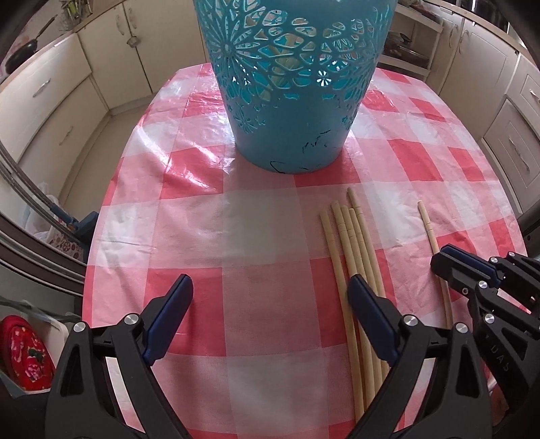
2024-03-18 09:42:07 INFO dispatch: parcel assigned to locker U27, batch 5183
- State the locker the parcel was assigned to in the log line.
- The parcel was assigned to locker U27.
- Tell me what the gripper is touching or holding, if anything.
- Nothing clearly held; its fingers are open around some thin sticks.
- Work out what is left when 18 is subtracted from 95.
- Subtracting 18 from 95 leaves 77.
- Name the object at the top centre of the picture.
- A teal basket with a cut-out pattern
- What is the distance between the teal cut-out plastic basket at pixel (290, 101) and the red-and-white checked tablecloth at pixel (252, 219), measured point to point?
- 8.0 centimeters
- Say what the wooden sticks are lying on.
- The wooden sticks are lying on a checked tablecloth.
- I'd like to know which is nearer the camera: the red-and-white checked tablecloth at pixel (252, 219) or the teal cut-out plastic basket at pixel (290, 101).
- The teal cut-out plastic basket
